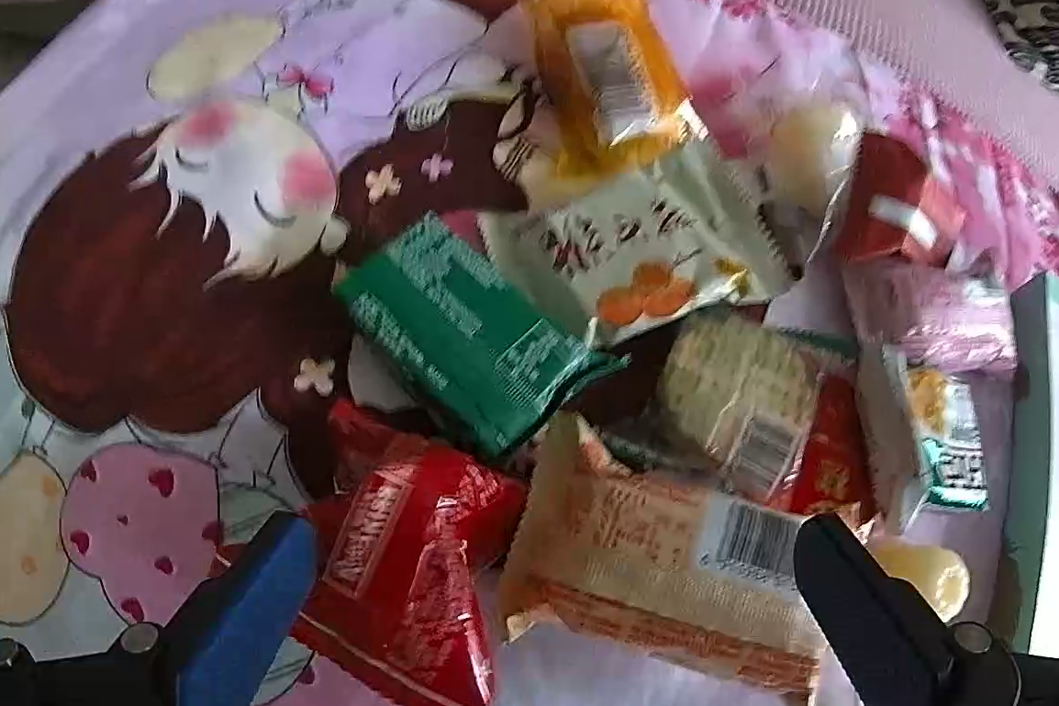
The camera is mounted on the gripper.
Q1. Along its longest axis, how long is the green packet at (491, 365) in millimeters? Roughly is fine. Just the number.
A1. 70

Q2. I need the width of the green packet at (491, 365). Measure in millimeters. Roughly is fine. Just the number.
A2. 40

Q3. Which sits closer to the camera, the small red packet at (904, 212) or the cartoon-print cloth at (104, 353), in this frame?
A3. cartoon-print cloth

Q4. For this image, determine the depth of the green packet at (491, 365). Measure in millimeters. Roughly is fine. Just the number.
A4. 155

